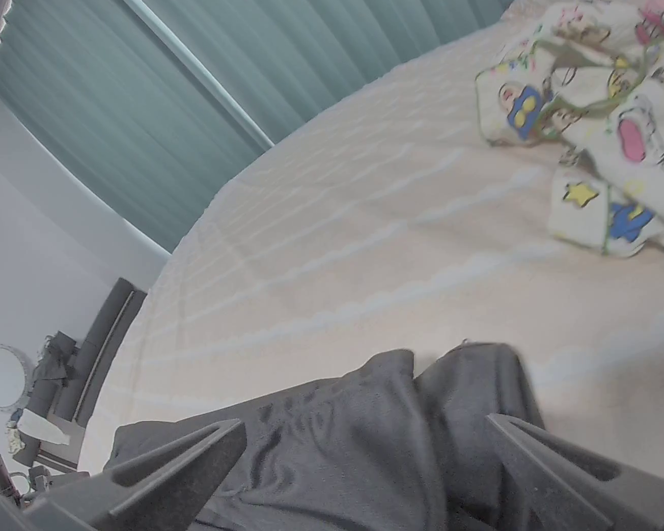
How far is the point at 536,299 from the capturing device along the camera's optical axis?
4.92 inches

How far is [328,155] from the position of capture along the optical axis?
0.539m

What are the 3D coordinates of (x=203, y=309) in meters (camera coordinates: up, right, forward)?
(-0.074, -0.227, 0.438)

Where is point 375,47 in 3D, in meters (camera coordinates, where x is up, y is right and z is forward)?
(1.098, 0.189, 1.108)

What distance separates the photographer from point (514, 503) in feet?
0.213

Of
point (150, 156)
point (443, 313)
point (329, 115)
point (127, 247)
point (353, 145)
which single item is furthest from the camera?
point (127, 247)

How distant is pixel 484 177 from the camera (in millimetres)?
213

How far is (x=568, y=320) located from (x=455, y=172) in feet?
0.600

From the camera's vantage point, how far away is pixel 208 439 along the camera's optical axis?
6.9cm

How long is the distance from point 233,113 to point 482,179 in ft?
5.303

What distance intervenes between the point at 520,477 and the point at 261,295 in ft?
1.036

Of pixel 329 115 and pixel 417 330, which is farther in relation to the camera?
pixel 329 115

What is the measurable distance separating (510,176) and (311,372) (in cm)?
23.7

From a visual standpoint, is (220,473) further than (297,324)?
No

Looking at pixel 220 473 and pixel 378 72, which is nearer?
pixel 220 473

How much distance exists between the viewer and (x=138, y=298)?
6.437 feet

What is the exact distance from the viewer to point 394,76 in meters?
0.754

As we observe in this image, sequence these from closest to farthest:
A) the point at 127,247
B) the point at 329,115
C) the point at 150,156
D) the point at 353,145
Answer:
the point at 353,145 → the point at 329,115 → the point at 150,156 → the point at 127,247

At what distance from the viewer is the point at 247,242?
49.8 centimetres

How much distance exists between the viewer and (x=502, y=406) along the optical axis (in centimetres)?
8.7

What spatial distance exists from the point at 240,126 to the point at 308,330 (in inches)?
63.42

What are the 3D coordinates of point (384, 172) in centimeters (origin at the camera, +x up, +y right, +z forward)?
(12.2, 6.7, 33.4)

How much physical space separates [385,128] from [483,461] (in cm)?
49.4
